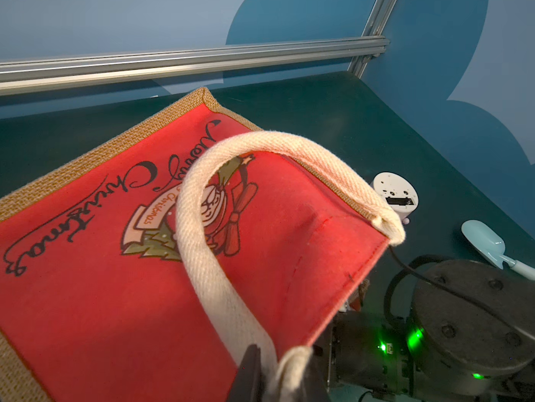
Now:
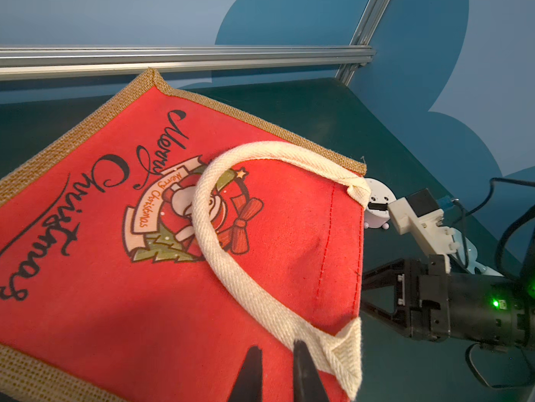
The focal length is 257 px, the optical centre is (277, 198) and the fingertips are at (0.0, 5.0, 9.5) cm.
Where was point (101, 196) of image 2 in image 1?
[123, 195]
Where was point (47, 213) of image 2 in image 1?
[76, 206]
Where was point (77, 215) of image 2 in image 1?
[96, 209]
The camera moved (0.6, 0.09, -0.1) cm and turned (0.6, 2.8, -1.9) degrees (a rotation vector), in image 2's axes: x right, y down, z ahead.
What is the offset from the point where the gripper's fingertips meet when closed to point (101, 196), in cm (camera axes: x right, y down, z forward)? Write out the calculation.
Match in image 1: (123, 195)
Lens distortion: small
Without the rotation = (123, 195) rotated by (-0.6, -2.8, 1.9) degrees = (106, 192)
Parallax in x = 106 - 101 = 5 px, too small to triangulate
Estimated depth ≈ 20.1 cm
Right of the camera = (x - centre x) × depth / focal length = (101 - 277) × 20.1 / 257 = -13.8 cm
Down from the camera = (y - centre y) × depth / focal length = (196 - 198) × 20.1 / 257 = -0.2 cm
Offset = (right, down, depth) - fingertips = (-13.8, -0.2, 20.1) - (0.0, 5.0, 9.5) = (-13.8, -5.2, 10.6) cm
Would closing now pinch that exact spot? no
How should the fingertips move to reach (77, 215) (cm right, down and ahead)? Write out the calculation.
Match in image 1: (96, 209)
Lens distortion: small
Without the rotation = (96, 209) rotated by (-0.6, -2.8, 1.9) degrees = (76, 206)
Parallax in y = 206 - 215 = -9 px, too small to triangulate
Estimated depth ≈ 18.8 cm
Right of the camera = (x - centre x) × depth / focal length = (77 - 277) × 18.8 / 257 = -14.6 cm
Down from the camera = (y - centre y) × depth / focal length = (215 - 198) × 18.8 / 257 = 1.2 cm
Offset = (right, down, depth) - fingertips = (-14.6, 1.2, 18.8) - (0.0, 5.0, 9.5) = (-14.6, -3.8, 9.3) cm
Would closing now pinch that exact spot? no
